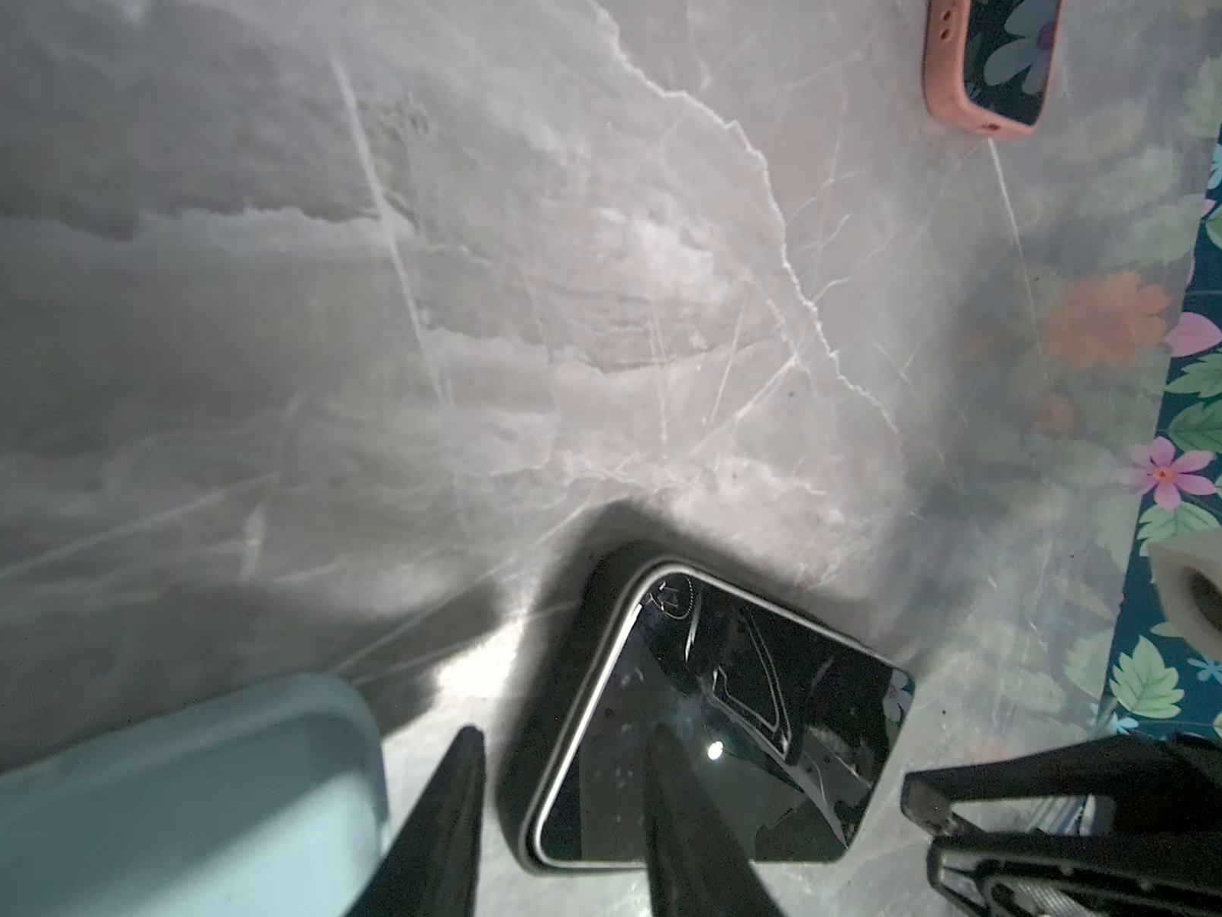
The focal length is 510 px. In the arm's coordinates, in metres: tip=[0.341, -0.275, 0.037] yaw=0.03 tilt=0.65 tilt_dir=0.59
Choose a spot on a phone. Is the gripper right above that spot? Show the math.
Phone: pixel (991, 40)
Where the gripper would land: (504, 694)
Offset right in the image ≈ 0.167 m
Offset up in the image ≈ 0.167 m
Image right, in the arm's axes = (cos(yaw), sin(yaw)) = (cos(0.03), sin(0.03)) = (1.000, 0.030)
Image up, in the arm's axes = (-sin(yaw), cos(yaw)) = (-0.030, 1.000)
Move = offset right × image right + offset up × image up = 0.167 × (1.000, 0.030) + 0.167 × (-0.030, 1.000) = (0.162, 0.172) m
Target = tip + move = (0.341, -0.275) + (0.162, 0.172) = (0.503, -0.103) m
Distance to move = √(0.162² + 0.172²) = 0.236 m
Lined up (within 0.02 m)? 0.236 ≥ 0.02, so no
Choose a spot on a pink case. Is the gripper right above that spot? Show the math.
Pink case: pixel (951, 106)
Where the gripper would land: (504, 694)
Offset right in the image ≈ 0.155 m
Offset up in the image ≈ 0.147 m
Image right, in the arm's axes = (cos(yaw), sin(yaw)) = (cos(0.03), sin(0.03)) = (1.000, 0.030)
Image up, in the arm's axes = (-sin(yaw), cos(yaw)) = (-0.030, 1.000)
Move = offset right × image right + offset up × image up = 0.155 × (1.000, 0.030) + 0.147 × (-0.030, 1.000) = (0.151, 0.152) m
Target = tip + move = (0.341, -0.275) + (0.151, 0.152) = (0.492, -0.123) m
Distance to move = √(0.151² + 0.152²) = 0.214 m
Lined up (within 0.02 m)? 0.214 ≥ 0.02, so no
